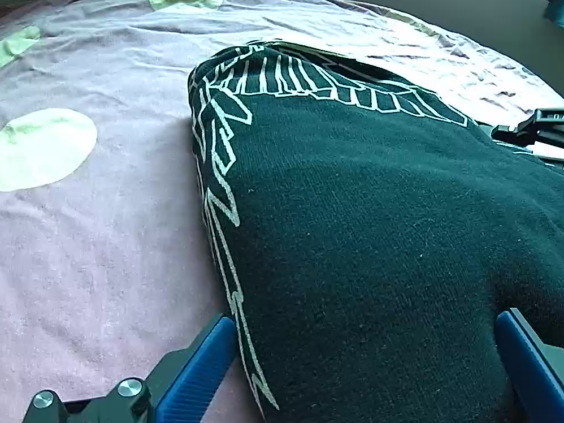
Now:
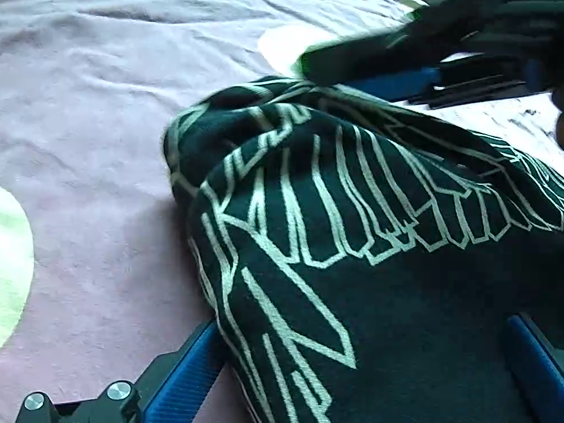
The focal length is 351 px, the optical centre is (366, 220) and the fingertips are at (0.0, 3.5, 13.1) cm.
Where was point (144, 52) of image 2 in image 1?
[176, 49]
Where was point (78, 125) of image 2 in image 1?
[131, 85]
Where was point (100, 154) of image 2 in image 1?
[144, 97]
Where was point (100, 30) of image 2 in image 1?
[146, 37]
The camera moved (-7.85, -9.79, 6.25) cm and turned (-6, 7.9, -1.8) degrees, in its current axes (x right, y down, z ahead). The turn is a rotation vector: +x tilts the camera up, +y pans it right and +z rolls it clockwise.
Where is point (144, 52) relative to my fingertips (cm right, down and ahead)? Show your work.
Match in image 1: (176, 49)
Lens distortion: too large to triangulate
Depth by eye ≈ 17.9 cm
Right of the camera ≈ -14.7 cm
Down from the camera ≈ -11.2 cm
Offset = (right, down, depth) - fingertips = (-14.7, -11.2, 17.9) - (0.0, 3.5, 13.1) = (-14.7, -14.7, 4.8) cm
Between the fingers? no
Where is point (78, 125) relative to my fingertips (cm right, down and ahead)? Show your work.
Match in image 1: (131, 85)
Lens distortion: too large to triangulate
Depth by eye ≈ 13.4 cm
Right of the camera ≈ -15.3 cm
Down from the camera ≈ -5.0 cm
Offset = (right, down, depth) - fingertips = (-15.3, -5.0, 13.4) - (0.0, 3.5, 13.1) = (-15.3, -8.5, 0.3) cm
Between the fingers? no
